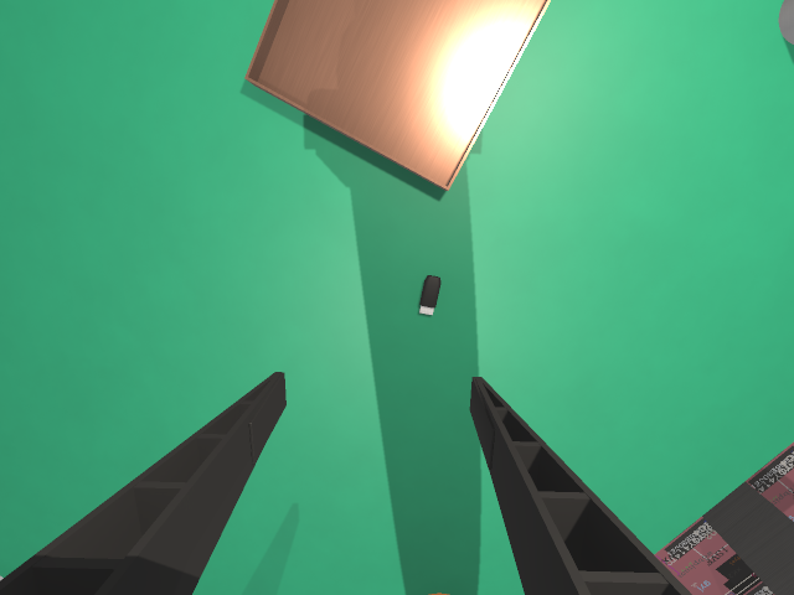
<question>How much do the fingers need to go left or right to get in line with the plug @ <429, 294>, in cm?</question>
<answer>4.0 cm to the right</answer>
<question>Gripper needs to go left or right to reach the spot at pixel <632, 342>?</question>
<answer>Right</answer>
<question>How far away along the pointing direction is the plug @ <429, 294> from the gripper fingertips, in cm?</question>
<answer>28.1 cm</answer>
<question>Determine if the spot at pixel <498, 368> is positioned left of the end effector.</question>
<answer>No</answer>
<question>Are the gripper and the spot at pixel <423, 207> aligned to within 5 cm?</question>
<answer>No</answer>
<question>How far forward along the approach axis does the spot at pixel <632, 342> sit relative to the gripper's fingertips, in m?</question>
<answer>0.283 m</answer>
